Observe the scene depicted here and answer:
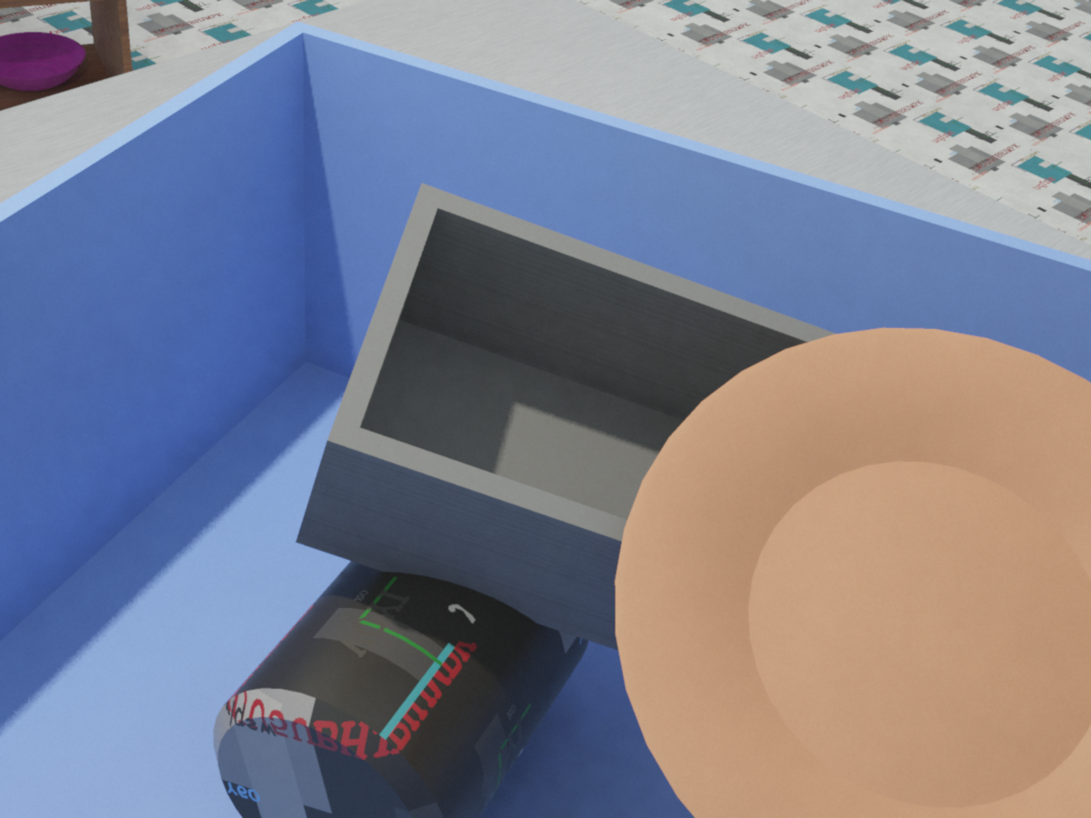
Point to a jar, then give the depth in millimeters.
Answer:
(390,703), 460 millimeters

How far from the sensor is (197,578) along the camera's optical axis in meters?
0.610

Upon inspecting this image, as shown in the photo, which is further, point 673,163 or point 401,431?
point 673,163

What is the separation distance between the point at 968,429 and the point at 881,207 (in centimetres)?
11.5

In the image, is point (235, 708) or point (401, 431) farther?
point (401, 431)

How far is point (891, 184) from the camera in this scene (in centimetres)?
92.4

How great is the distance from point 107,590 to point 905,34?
8.457ft

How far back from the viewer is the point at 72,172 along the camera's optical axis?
52.4 centimetres

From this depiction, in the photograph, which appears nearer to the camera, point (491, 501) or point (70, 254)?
point (491, 501)

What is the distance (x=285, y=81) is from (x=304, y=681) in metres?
0.273

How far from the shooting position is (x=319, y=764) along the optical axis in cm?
46.3

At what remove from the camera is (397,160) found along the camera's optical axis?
2.101 feet

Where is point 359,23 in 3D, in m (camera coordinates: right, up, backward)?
(-0.126, 0.261, -1.037)

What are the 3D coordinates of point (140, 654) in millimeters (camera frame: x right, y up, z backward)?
(-152, -92, -576)

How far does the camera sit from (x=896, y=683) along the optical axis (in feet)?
1.449

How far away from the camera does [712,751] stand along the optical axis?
42.3 centimetres

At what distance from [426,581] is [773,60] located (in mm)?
2405

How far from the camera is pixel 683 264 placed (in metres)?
0.605
